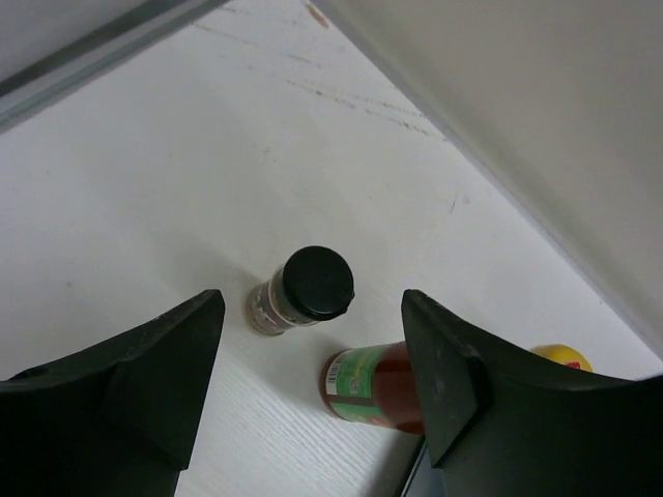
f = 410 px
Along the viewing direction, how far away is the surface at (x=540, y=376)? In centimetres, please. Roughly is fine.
7 centimetres
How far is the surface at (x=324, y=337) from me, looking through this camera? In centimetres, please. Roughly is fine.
32 centimetres
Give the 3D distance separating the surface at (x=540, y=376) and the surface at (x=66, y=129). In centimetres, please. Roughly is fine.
32 centimetres
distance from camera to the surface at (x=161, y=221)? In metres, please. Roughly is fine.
0.29 metres
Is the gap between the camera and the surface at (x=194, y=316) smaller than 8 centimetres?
No
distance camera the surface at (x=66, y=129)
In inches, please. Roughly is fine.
11 inches
